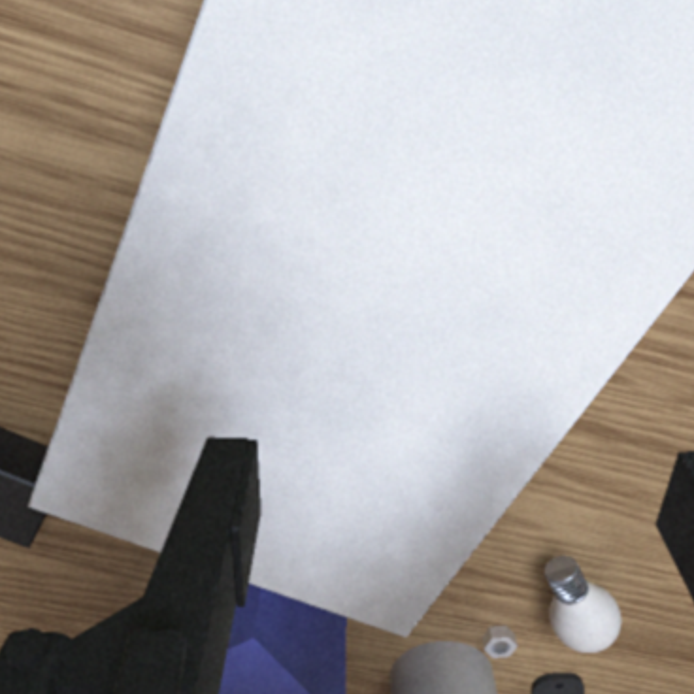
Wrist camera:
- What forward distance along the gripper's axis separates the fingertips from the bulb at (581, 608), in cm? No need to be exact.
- 10 cm.
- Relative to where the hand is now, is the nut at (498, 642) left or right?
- Right.
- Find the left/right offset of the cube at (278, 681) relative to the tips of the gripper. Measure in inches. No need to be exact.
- 2 in to the left.
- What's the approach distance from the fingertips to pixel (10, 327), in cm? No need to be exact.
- 12 cm.
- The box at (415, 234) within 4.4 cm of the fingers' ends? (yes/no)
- No.
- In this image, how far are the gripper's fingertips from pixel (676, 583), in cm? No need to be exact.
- 23 cm.
